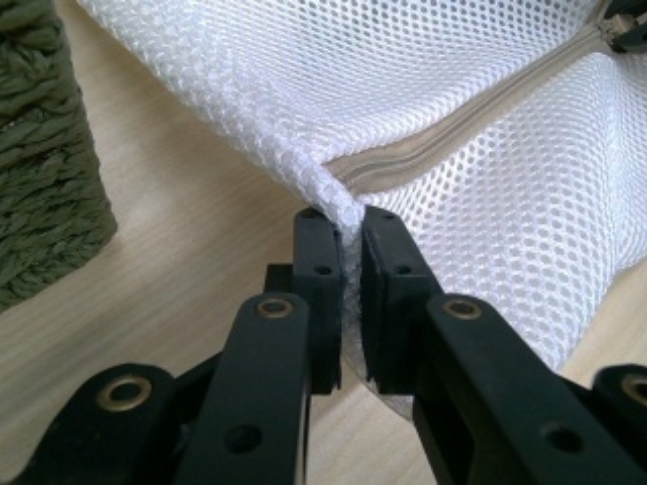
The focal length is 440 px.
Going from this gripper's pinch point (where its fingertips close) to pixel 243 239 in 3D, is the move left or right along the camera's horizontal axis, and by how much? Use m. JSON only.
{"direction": "left", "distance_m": 0.034}

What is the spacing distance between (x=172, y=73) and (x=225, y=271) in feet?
0.196

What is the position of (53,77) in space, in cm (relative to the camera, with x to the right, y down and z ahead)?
(-3.8, -2.3, 6.1)

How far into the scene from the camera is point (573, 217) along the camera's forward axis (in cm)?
13.7

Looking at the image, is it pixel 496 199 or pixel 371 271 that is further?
pixel 496 199

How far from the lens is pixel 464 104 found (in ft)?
0.550

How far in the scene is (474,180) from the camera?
0.157 m

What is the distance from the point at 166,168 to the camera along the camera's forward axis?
0.143 m

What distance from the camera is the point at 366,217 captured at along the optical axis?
10.4cm

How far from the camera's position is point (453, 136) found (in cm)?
16.4

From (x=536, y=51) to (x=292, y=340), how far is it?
0.180 meters

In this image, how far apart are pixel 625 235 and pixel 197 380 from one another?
0.586 ft

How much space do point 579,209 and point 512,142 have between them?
0.037m

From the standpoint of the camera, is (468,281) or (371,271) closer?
(371,271)

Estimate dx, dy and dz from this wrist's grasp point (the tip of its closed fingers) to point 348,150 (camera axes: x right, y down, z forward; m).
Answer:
(0.000, -0.030, 0.020)

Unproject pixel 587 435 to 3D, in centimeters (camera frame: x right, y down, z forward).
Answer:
(3.0, 2.2, 5.0)

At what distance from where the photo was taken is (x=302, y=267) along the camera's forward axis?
0.084 m

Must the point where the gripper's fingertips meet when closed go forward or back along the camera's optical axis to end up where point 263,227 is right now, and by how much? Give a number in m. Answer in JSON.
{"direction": "forward", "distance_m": 0.035}

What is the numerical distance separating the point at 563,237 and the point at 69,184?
0.433 ft

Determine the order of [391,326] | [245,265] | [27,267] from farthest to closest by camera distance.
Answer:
1. [245,265]
2. [27,267]
3. [391,326]

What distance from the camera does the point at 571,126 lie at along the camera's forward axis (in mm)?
165

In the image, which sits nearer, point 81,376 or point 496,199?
point 81,376

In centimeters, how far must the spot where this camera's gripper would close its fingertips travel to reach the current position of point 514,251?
5.3

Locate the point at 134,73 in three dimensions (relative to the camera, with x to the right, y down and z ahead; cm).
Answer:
(-6.5, -5.8, 14.9)

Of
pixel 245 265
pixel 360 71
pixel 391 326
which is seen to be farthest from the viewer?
pixel 360 71

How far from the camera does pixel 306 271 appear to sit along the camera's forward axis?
0.082 metres

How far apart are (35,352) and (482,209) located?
5.55 inches
